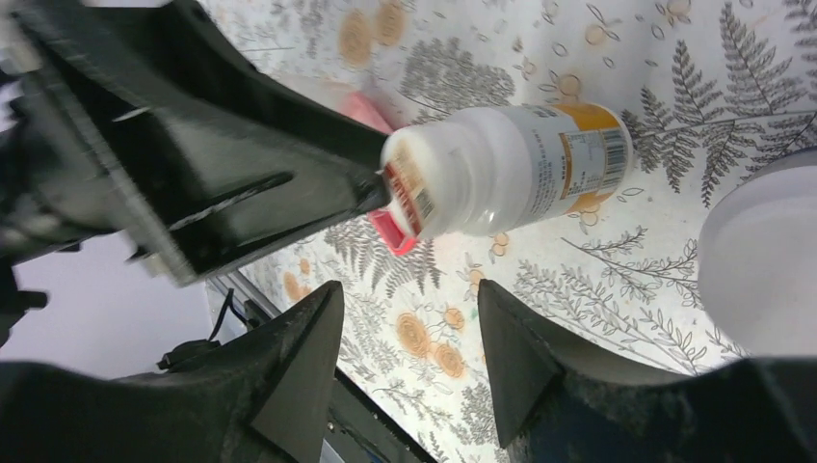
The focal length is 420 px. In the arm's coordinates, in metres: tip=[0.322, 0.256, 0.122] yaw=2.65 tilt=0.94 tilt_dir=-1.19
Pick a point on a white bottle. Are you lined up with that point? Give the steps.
White bottle: pixel (494, 169)
Spot straight below the gripper: (568, 221)
Gap right in the image ≈ 0.016 m, ignoring height (the point only appears left of the landing spot because of the viewpoint)
Gap up in the image ≈ 0.042 m
Image right, in the arm's axes = (cos(yaw), sin(yaw)) = (cos(2.65), sin(2.65)) = (-0.882, 0.472)
Image up, in the arm's axes = (-sin(yaw), cos(yaw)) = (-0.472, -0.882)
Move = gap right * image right + gap up * image up = 0.016 * (-0.882, 0.472) + 0.042 * (-0.472, -0.882) = (-0.034, -0.029) m
Target = tip + move = (0.322, 0.256) + (-0.034, -0.029) = (0.288, 0.227) m
Length of the move = sqrt((-0.034)^2 + (-0.029)^2) = 0.045 m
Lined up (within 0.02 m)? 0.045 >= 0.02, so no
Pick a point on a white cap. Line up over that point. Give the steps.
White cap: pixel (758, 233)
Spot straight below the gripper: (568, 221)
Gap right in the image ≈ 0.088 m
Gap up in the image ≈ 0.035 m, ignoring height (the point only appears below the landing spot because of the viewpoint)
Image right, in the arm's axes = (cos(yaw), sin(yaw)) = (cos(2.65), sin(2.65)) = (-0.882, 0.472)
Image up, in the arm's axes = (-sin(yaw), cos(yaw)) = (-0.472, -0.882)
Move = gap right * image right + gap up * image up = 0.088 * (-0.882, 0.472) + 0.035 * (-0.472, -0.882) = (-0.094, 0.011) m
Target = tip + move = (0.322, 0.256) + (-0.094, 0.011) = (0.228, 0.267) m
Length of the move = sqrt((-0.094)^2 + 0.011^2) = 0.095 m
Lined up to begin with (within 0.02 m)? 0.095 >= 0.02, so no
